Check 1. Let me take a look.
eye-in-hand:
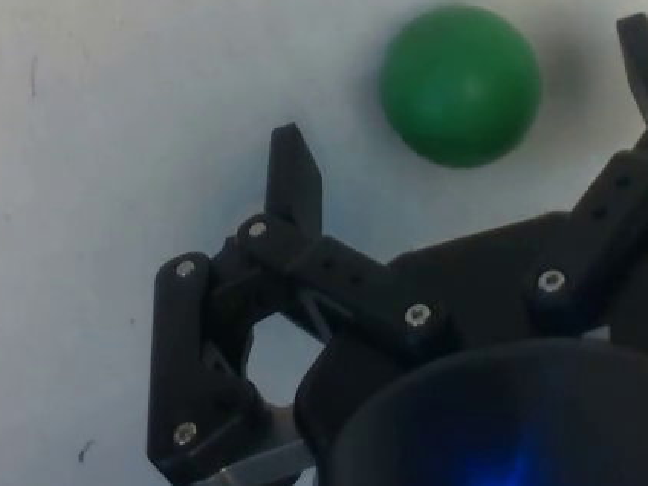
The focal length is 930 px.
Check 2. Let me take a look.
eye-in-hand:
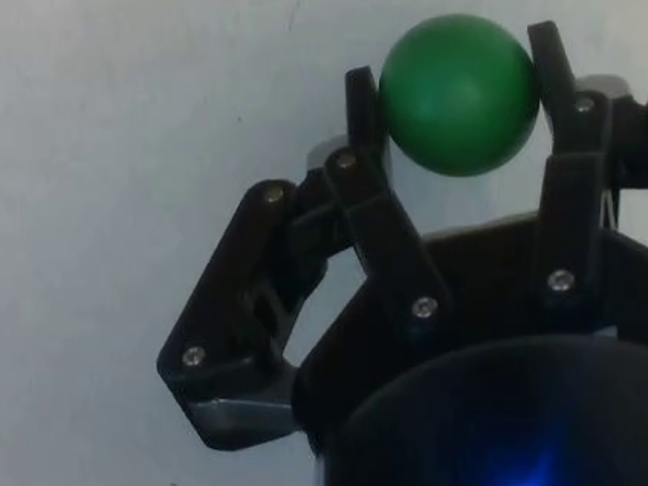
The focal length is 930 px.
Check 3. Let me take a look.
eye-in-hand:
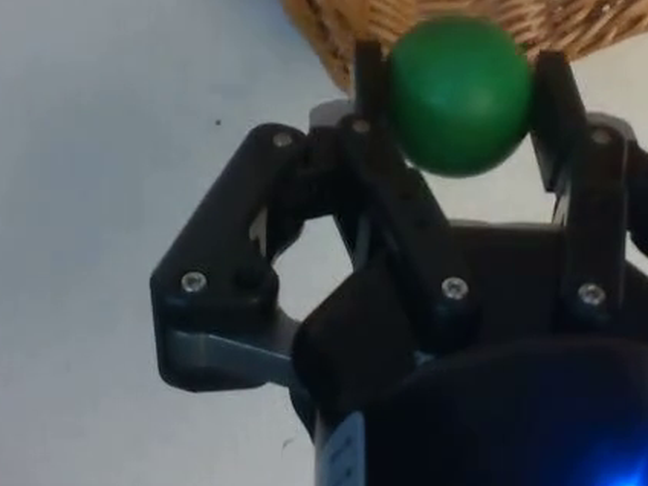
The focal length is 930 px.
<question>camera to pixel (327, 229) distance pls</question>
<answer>460 millimeters.</answer>
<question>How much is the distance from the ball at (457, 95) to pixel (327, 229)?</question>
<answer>259 millimeters.</answer>
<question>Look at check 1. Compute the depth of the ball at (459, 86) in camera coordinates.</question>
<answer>237 millimeters.</answer>
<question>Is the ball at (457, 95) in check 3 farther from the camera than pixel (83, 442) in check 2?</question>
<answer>No.</answer>
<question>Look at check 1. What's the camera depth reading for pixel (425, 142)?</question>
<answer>249 millimeters.</answer>
